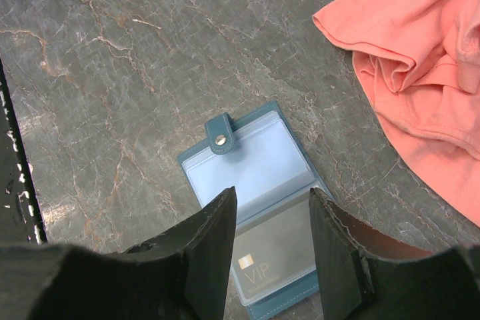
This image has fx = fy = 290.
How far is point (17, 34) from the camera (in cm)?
30.5
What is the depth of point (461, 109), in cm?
21.3
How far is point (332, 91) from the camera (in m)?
0.262
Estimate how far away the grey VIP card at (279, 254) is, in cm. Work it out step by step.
True span ≈ 5.1 cm
Edge pixels: (260, 220), (293, 278)
Span in pixels = √((293 − 260)² + (278 − 220)²) = 67 px
Distance = focal length × true span ÷ span in pixels = 290 × 5.1 ÷ 67 = 22.1 cm
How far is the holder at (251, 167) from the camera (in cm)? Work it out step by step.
True span ≈ 16.2 cm
Edge pixels: (225, 113), (308, 295)
Span in pixels = √((308 − 225)² + (295 − 113)²) = 200 px
Distance = focal length × true span ÷ span in pixels = 290 × 16.2 ÷ 200 = 23.5 cm
